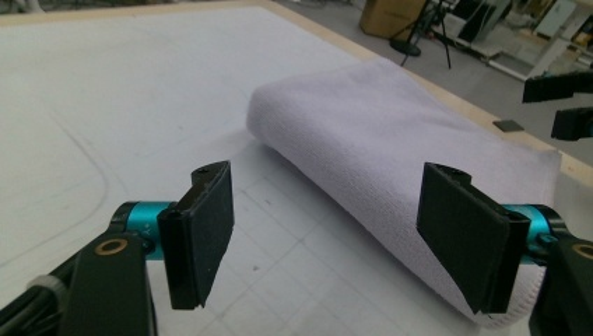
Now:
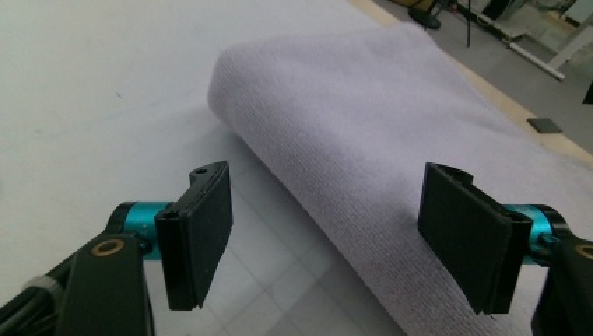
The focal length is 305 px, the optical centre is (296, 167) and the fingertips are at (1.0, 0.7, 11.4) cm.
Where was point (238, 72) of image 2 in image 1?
[267, 101]
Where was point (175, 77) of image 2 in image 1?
[216, 112]
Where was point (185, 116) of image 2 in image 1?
[227, 138]
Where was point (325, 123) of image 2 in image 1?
[327, 128]
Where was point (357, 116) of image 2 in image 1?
[348, 123]
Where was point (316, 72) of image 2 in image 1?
[317, 99]
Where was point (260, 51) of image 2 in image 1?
[279, 87]
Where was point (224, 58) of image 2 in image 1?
[256, 94]
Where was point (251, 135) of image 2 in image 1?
[279, 141]
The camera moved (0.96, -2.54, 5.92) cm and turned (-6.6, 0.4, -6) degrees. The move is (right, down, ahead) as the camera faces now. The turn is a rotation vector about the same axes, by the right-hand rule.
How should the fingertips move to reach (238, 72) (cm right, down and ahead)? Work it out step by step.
Match in image 1: (267, 101)
Lens distortion: small
With the camera's turn undone = (267, 101) rotated by (6.6, -0.4, 6) degrees = (273, 60)
Disparity in x = 273 − 238 = 35 px
Pixels from centre = 273 − 296 = -23 px
Depth = (focal length × move right − pixels from centre × move ahead) / disparity = (305 × 0.96 − (-23) × 5.92) / 35 = (292.8 − (-136.16)) / 35 = 428.96 / 35 = 12.3 cm
Right of the camera = (x − centre x) × depth / focal length = (238 − 296) × 12.3 / 305 = -2.3 cm
Down from the camera = (y − centre y) × depth / focal length = (72 − 167) × 12.3 / 305 = -3.8 cm
From the fingertips = (right, down, depth) − fingertips = (-2.3, -3.8, 12.3) − (1.0, 0.7, 11.4) = (-3.3, -4.5, 0.9) cm
Between the fingers? no
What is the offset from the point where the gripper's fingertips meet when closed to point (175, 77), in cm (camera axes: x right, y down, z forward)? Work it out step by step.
Match in image 1: (216, 112)
Lens distortion: small
With the camera's turn undone = (216, 112) rotated by (6.6, -0.4, 6) degrees = (220, 66)
Disparity in x = 220 − 175 = 45 px
Pixels from centre = 220 − 296 = -76 px
Depth = (focal length × move right − pixels from centre × move ahead) / disparity = (305 × 0.96 − (-76) × 5.92) / 45 = (292.8 − (-449.92)) / 45 = 742.72 / 45 = 16.5 cm
Right of the camera = (x − centre x) × depth / focal length = (175 − 296) × 16.5 / 305 = -6.5 cm
Down from the camera = (y − centre y) × depth / focal length = (77 − 167) × 16.5 / 305 = -4.9 cm
From the fingertips = (right, down, depth) − fingertips = (-6.5, -4.9, 16.5) − (1.0, 0.7, 11.4) = (-7.5, -5.6, 5.1) cm
Between the fingers? no
